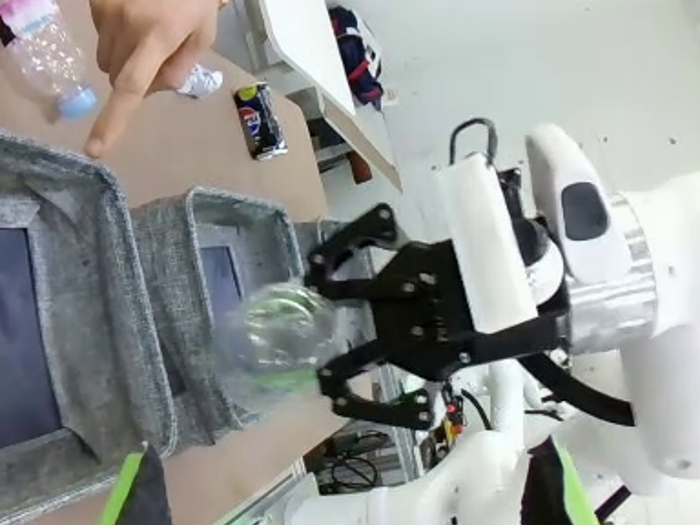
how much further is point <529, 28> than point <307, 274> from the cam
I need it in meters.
Around 3.19 metres.
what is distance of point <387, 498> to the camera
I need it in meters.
Around 1.02 metres.
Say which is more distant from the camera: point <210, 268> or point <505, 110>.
Point <505, 110>.
